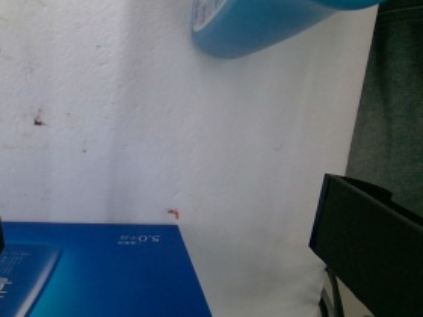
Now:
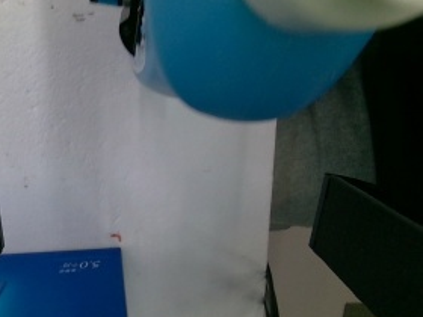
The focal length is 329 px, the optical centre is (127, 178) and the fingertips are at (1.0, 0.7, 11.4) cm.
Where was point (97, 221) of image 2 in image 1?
[156, 194]
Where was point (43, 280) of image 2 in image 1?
[100, 253]
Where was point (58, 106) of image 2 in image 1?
[128, 65]
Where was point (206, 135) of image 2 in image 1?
[280, 107]
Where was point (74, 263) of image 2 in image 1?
[132, 236]
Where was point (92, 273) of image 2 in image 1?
[153, 249]
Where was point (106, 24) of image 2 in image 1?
out of view
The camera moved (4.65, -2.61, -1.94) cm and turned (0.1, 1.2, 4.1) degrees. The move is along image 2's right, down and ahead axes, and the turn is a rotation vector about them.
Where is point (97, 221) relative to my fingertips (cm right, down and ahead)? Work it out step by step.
In image 1: (156, 194)
Lens distortion: small
Without the rotation = (156, 194) rotated by (-0.1, -1.2, -4.1) degrees = (150, 193)
Parallax in x = 150 − 97 = 53 px
Pixels from centre = 150 − 127 = 23 px
Depth = (focal length × move right − pixels from centre × move ahead) ÷ parallax = (329 × 4.65 − 23 × (-1.94)) ÷ 53 = (1529.85 − (-44.62)) ÷ 53 = 1574.47 ÷ 53 = 29.7 cm
Right of the camera = (x − centre x) × depth ÷ focal length = (97 − 127) × 29.7 ÷ 329 = -2.7 cm
Down from the camera = (y − centre y) × depth ÷ focal length = (221 − 178) × 29.7 ÷ 329 = 3.9 cm
Offset = (right, down, depth) − fingertips = (-2.7, 3.9, 29.7) − (1.0, 0.7, 11.4) = (-3.7, 3.2, 18.3) cm
If I closed now, would that point be between the fingertips? no
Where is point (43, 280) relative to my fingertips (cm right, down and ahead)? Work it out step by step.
In image 1: (100, 253)
Lens distortion: small
Without the rotation = (100, 253) rotated by (-0.1, -1.2, -4.1) degrees = (99, 256)
Parallax in x = 99 − 43 = 56 px
Pixels from centre = 99 − 127 = -28 px
Depth = (focal length × move right − pixels from centre × move ahead) ÷ parallax = (329 × 4.65 − (-28) × (-1.94)) ÷ 56 = (1529.85 − 54.32) ÷ 56 = 1475.53 ÷ 56 = 26.3 cm
Right of the camera = (x − centre x) × depth ÷ focal length = (43 − 127) × 26.3 ÷ 329 = -6.7 cm
Down from the camera = (y − centre y) × depth ÷ focal length = (280 − 178) × 26.3 ÷ 329 = 8.2 cm
Offset = (right, down, depth) − fingertips = (-6.7, 8.2, 26.3) − (1.0, 0.7, 11.4) = (-7.7, 7.5, 14.9) cm
If I closed now, would that point be between the fingertips? no
